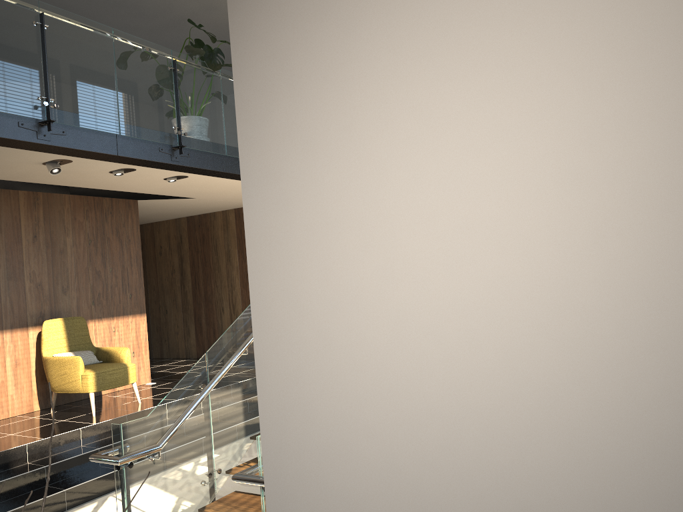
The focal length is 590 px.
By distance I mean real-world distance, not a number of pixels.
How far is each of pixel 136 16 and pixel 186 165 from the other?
177 inches

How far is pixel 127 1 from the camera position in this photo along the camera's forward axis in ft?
29.6

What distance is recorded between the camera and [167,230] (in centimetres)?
1149

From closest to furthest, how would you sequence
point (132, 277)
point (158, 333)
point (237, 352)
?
point (237, 352) < point (132, 277) < point (158, 333)

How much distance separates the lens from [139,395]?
23.5ft

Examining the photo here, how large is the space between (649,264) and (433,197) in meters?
0.19

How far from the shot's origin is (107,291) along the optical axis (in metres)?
8.14

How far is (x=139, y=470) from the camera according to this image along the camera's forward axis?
370cm

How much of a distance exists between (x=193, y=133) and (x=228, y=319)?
4854mm

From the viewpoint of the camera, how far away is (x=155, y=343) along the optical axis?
462 inches

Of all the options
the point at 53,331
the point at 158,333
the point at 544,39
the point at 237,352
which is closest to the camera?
the point at 544,39

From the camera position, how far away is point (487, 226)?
0.51 m

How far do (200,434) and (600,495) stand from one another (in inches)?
158

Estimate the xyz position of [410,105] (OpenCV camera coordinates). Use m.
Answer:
(0.06, -0.15, 0.55)

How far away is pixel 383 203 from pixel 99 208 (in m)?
8.32

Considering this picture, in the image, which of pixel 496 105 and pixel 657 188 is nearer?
pixel 657 188

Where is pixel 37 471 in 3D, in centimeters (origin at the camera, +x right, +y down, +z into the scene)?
(-275, 187, 535)

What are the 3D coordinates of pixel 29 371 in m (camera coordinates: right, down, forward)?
(-3.77, 1.30, 7.13)

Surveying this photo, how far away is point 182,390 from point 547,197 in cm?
389

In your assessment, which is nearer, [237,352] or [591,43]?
[591,43]

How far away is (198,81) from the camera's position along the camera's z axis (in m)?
6.68

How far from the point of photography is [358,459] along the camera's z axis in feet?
1.92

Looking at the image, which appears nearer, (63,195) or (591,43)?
(591,43)
